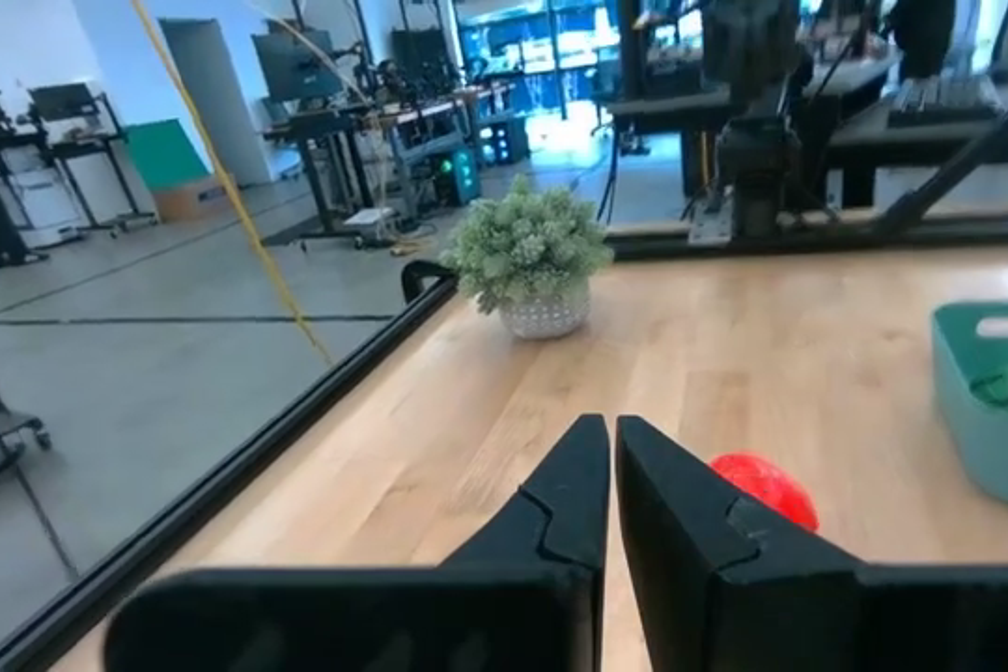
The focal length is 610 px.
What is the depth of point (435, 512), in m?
0.388
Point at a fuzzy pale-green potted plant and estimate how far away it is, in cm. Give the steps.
Location: (527, 252)
Endpoints: (466, 218), (588, 290)
Size in the image = √((588 − 466)² + (290 − 218)²) = 142 px
Actual size ≈ 12.9 cm
Depth = focal length × actual size ÷ size in the image = 610 × 12.9 ÷ 142 = 55.4 cm
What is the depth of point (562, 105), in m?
4.883
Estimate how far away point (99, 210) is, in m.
5.399
